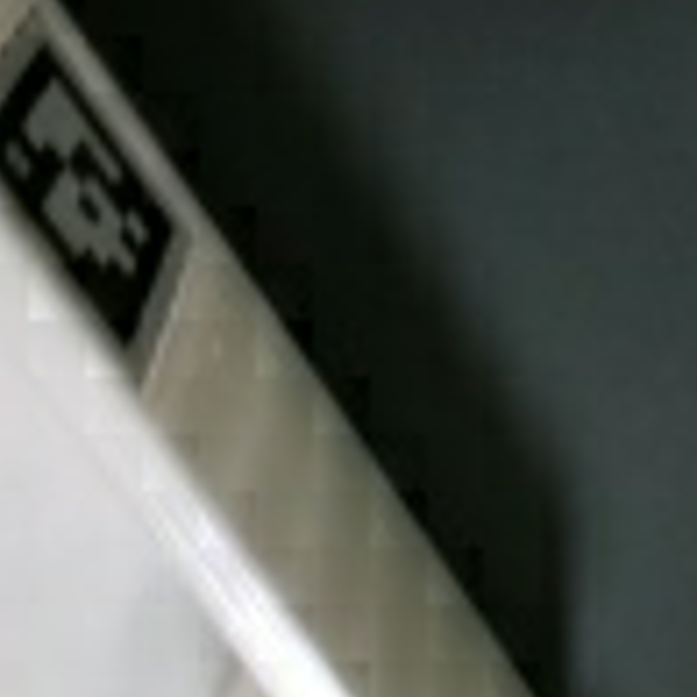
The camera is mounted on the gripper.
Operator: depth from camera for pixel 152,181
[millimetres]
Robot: 145 mm
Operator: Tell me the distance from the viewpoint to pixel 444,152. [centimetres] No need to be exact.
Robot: 15 cm
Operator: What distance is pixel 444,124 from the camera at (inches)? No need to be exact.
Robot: 6 in
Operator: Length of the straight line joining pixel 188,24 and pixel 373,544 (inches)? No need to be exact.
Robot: 2 in
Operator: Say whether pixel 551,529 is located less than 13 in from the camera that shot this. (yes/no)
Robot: yes
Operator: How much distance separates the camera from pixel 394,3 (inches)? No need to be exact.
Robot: 6 in
